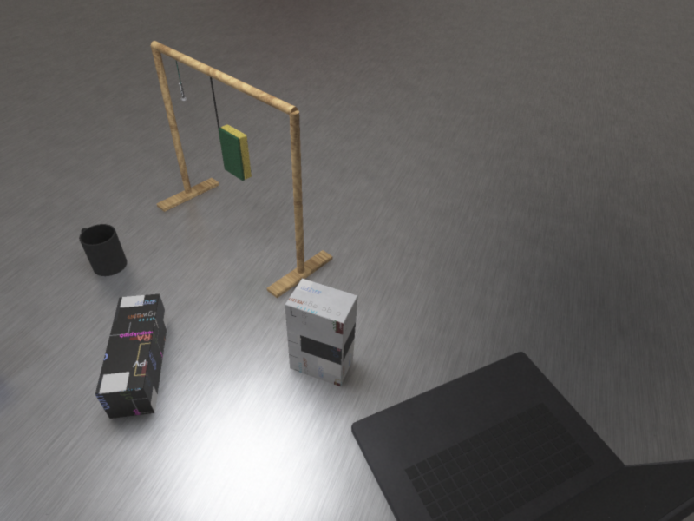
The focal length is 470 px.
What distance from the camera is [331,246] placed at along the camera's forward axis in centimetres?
106.1

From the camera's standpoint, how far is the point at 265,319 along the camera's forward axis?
2.954 ft

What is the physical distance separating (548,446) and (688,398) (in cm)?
29.2

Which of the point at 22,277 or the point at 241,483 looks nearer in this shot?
the point at 241,483

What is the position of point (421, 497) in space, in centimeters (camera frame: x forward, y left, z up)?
(65.9, -10.3, -33.0)

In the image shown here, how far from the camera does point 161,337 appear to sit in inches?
32.76

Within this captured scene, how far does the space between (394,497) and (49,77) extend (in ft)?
5.848

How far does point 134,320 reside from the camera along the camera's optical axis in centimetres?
79.4

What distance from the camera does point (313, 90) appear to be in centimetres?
166.2

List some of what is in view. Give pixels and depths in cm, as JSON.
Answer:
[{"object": "mug", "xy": [103, 253], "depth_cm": 93.0}, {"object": "sponge", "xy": [235, 152], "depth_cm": 92.3}, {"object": "laptop", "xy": [510, 456], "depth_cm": 70.8}, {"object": "box", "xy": [321, 331], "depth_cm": 71.7}]

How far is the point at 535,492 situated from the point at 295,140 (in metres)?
0.638

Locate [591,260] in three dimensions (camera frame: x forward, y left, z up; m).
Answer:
(1.056, -0.545, -0.001)

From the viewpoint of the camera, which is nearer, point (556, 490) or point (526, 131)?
point (556, 490)

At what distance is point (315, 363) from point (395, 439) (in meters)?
0.173

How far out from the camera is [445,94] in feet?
5.516

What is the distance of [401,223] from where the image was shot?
1.130 meters

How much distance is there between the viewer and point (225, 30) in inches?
82.18
